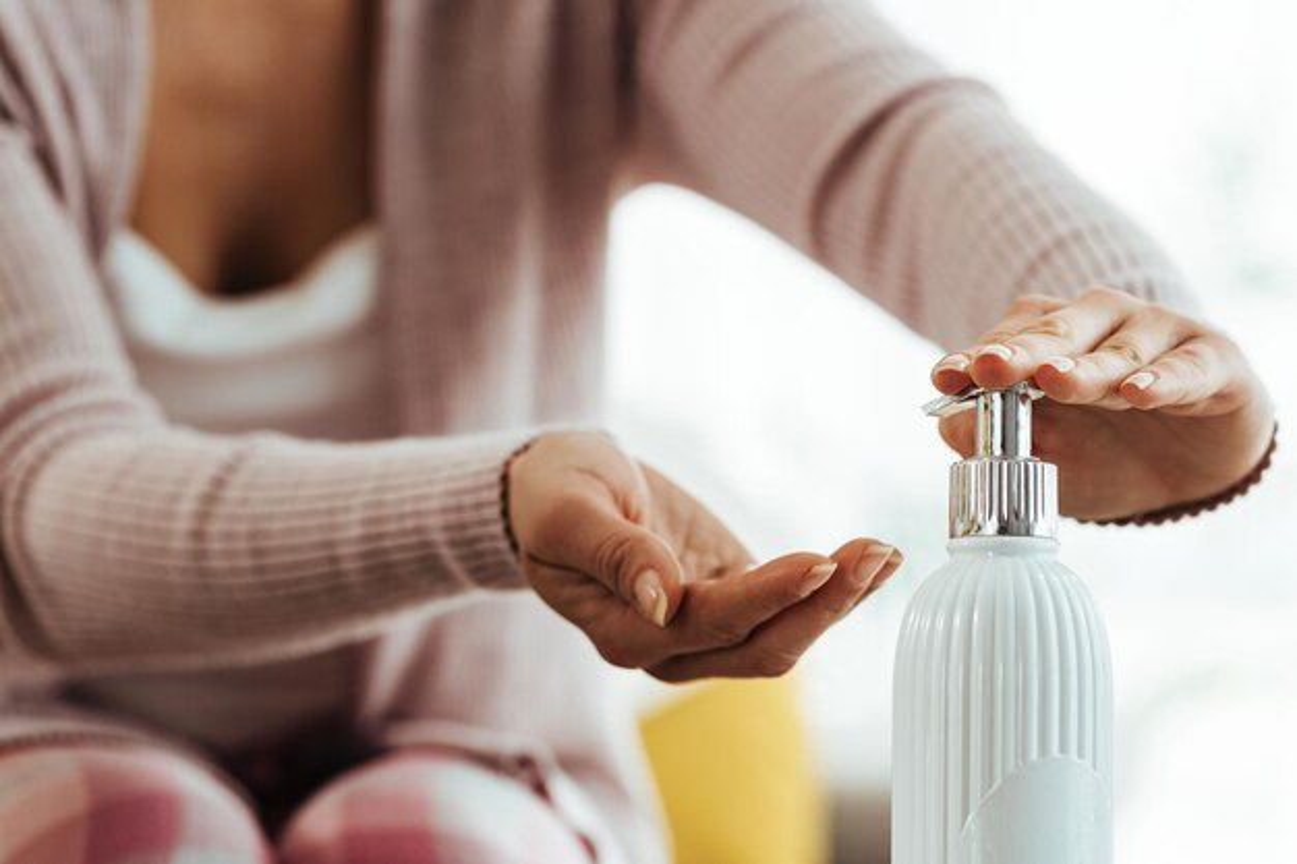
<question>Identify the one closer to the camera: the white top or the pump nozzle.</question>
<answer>the pump nozzle</answer>
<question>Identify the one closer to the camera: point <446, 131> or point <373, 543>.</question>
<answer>point <373, 543></answer>
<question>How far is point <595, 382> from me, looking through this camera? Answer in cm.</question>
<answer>134 cm</answer>
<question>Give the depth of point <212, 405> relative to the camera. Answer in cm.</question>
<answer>127 cm</answer>
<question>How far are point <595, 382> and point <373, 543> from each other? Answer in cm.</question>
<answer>35 cm</answer>
